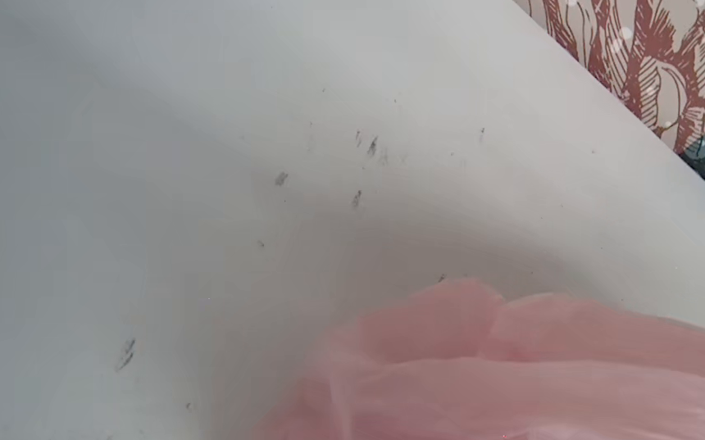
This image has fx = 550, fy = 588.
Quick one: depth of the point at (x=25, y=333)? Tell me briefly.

The point at (x=25, y=333) sits 241 millimeters from the camera.

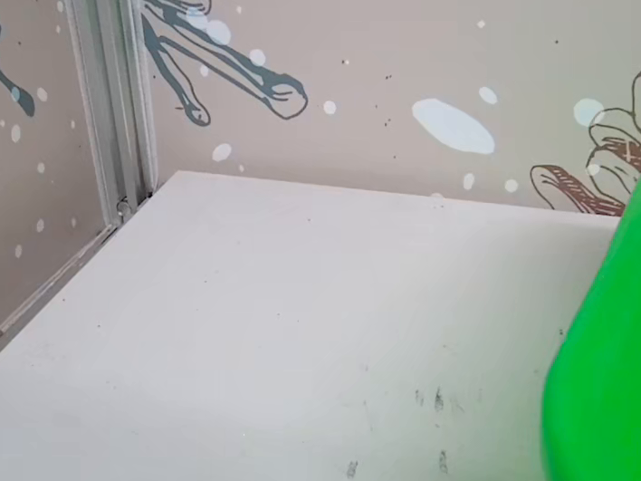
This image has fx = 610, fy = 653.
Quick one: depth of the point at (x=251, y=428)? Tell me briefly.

The point at (x=251, y=428) sits 280 millimeters from the camera.

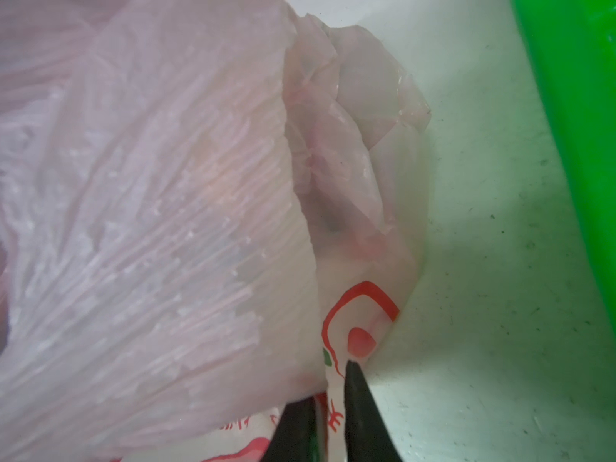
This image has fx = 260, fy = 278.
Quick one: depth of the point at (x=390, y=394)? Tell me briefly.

The point at (x=390, y=394) sits 161 millimeters from the camera.

